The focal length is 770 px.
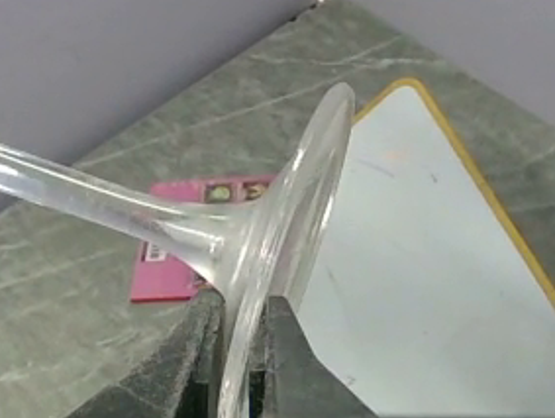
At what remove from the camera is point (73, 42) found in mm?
787

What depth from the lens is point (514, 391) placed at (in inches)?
18.43

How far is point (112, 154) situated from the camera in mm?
825

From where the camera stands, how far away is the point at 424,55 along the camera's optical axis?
32.28 inches

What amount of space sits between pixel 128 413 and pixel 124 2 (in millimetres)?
763

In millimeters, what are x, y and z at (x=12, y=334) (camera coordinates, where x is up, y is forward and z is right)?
(-115, 706, -243)

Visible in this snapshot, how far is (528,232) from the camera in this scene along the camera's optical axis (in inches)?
25.98

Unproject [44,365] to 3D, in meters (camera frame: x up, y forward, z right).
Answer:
(-0.139, 0.679, -0.206)

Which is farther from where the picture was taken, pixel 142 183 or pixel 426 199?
pixel 142 183

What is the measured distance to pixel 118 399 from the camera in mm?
91

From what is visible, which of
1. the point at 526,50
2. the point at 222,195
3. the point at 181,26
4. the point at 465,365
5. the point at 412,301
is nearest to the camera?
the point at 465,365

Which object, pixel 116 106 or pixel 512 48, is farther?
pixel 116 106

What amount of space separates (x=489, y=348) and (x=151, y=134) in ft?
1.539

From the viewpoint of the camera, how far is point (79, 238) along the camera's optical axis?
2.499 ft

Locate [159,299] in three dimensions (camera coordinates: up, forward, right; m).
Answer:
(-0.081, 0.692, -0.106)

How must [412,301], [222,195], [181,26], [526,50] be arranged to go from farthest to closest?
[181,26]
[222,195]
[526,50]
[412,301]

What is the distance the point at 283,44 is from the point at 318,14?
5.8 cm

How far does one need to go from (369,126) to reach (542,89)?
20.3 centimetres

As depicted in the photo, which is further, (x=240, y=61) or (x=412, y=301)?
(x=240, y=61)

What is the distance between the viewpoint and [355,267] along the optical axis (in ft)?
1.891

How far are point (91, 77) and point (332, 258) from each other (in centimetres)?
37.9

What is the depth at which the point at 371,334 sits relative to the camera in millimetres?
550

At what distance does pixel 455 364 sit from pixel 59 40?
1.682ft
